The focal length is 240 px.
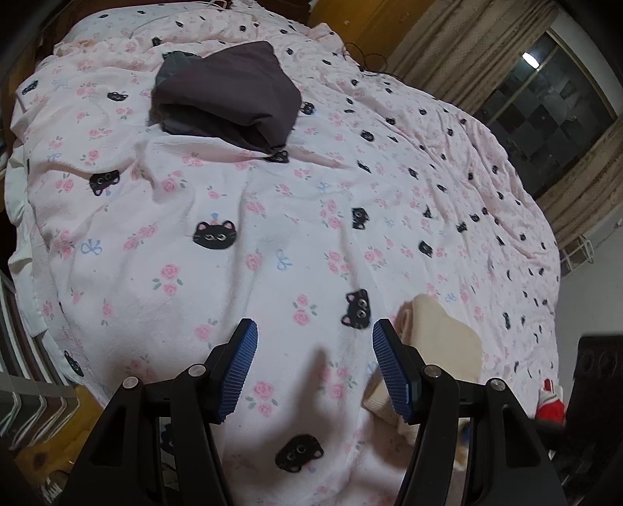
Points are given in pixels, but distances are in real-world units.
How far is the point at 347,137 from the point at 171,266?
344mm

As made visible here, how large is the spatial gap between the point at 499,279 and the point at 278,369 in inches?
19.77

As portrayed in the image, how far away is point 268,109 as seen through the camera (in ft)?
0.695

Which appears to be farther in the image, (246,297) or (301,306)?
(301,306)

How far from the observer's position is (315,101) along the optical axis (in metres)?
0.411

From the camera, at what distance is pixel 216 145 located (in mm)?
190

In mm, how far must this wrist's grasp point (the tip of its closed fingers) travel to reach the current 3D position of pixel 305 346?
31

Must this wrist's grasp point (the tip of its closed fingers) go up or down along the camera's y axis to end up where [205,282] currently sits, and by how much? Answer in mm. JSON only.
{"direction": "up", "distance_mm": 23}

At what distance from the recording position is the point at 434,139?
0.632 metres

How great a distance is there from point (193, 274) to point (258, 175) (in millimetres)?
117

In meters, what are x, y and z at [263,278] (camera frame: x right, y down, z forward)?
(-0.033, 0.010, 0.164)

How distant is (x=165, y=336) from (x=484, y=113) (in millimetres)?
2277

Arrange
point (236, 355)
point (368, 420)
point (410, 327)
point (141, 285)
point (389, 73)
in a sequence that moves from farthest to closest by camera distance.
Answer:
point (389, 73), point (410, 327), point (368, 420), point (141, 285), point (236, 355)

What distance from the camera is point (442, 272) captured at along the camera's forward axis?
29.5cm

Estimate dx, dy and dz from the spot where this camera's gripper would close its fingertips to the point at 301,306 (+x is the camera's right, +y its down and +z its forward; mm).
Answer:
(-7, -4, 36)

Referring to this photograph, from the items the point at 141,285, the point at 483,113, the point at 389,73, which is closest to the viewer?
the point at 141,285

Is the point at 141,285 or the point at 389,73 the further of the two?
the point at 389,73

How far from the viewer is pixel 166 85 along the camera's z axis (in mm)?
160

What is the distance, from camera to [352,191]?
0.923ft

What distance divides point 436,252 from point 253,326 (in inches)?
11.70

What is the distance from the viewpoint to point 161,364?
0.109m

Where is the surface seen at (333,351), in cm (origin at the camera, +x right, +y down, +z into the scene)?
(1.6, 6.2, 16.0)

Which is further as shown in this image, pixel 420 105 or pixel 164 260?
pixel 420 105

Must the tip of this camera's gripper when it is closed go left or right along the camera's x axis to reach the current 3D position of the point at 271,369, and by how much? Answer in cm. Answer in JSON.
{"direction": "left", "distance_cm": 2.4}

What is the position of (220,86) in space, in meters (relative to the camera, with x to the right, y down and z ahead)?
(-0.097, -0.187, 0.189)

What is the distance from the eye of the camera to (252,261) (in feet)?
0.518

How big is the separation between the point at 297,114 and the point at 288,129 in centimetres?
7.5
